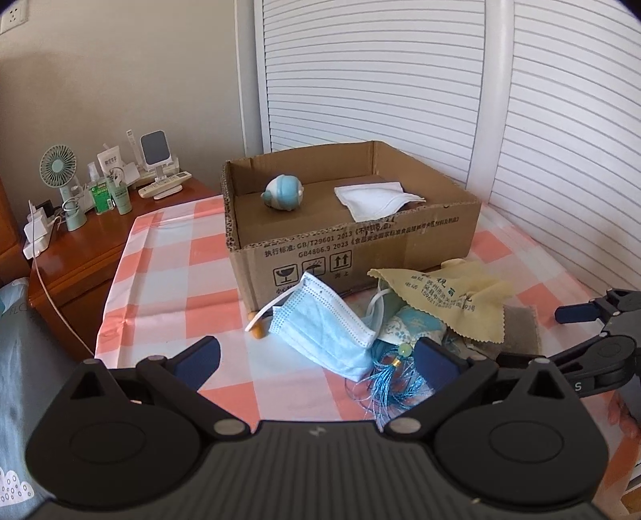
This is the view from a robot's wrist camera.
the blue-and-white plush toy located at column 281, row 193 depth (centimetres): 35.9
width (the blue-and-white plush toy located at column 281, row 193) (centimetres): 4.9
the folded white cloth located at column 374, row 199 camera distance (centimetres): 36.3
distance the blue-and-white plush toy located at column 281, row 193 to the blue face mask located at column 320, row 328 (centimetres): 19.9
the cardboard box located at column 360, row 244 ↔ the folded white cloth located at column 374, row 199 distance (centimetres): 13.5
